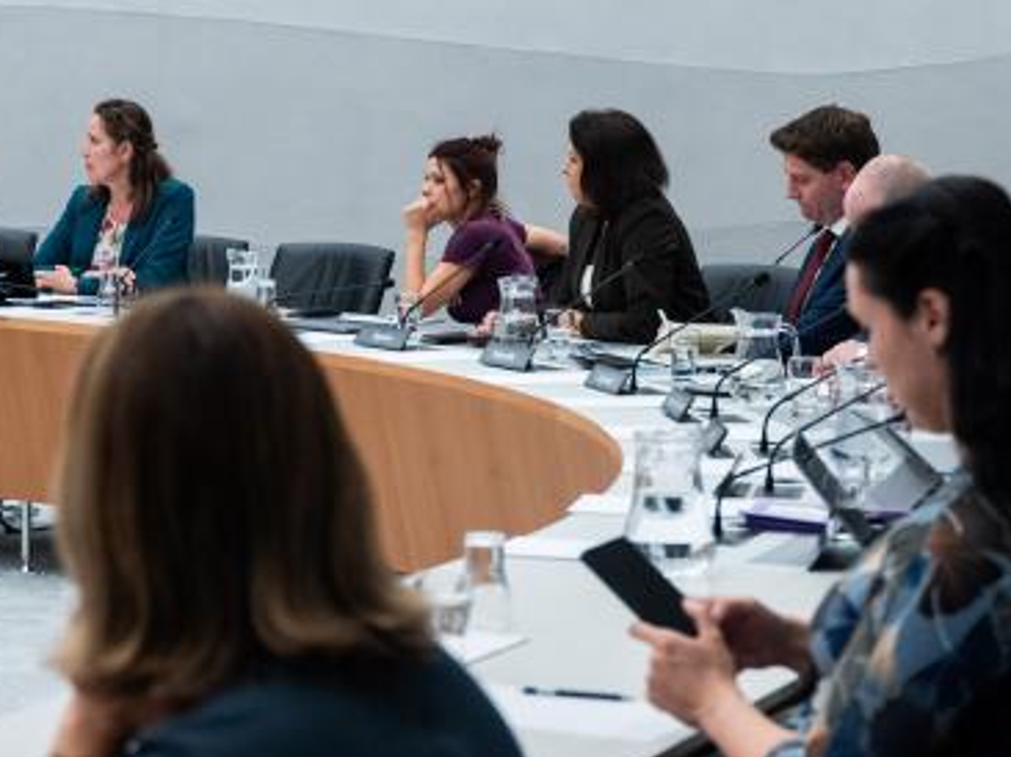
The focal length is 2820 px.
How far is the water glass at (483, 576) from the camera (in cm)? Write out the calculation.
Edges: (481, 531), (491, 635)
Real size ≈ 12.2 cm
Size in the image = sqrt((491 - 481)^2 + (635 - 531)^2) = 104 px
Depth = focal length * real size / size in the image = 2820 * 12.2 / 104 = 330.8 cm
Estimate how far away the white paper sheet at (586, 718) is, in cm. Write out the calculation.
Edges: (498, 708), (682, 727)
Real size ≈ 19.1 cm
Size in the image = sqrt((682 - 498)^2 + (727 - 708)^2) = 185 px
Depth = focal length * real size / size in the image = 2820 * 19.1 / 185 = 291.1 cm
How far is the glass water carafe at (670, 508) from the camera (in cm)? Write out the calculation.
Edges: (685, 424), (689, 593)
Real size ≈ 22.2 cm
Size in the image = sqrt((689 - 685)^2 + (593 - 424)^2) = 169 px
Depth = focal length * real size / size in the image = 2820 * 22.2 / 169 = 370.4 cm
